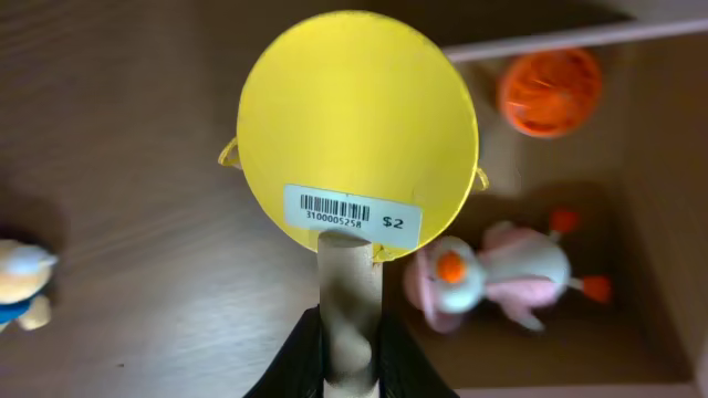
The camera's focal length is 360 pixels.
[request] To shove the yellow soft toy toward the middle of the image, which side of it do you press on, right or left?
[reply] left
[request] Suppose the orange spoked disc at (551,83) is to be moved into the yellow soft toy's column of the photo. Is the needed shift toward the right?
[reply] no
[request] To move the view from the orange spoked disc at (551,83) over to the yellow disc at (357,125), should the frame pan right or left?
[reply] left
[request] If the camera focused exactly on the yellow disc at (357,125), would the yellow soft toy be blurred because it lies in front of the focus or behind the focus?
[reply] behind the focus
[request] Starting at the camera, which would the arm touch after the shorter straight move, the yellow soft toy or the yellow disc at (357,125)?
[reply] the yellow disc
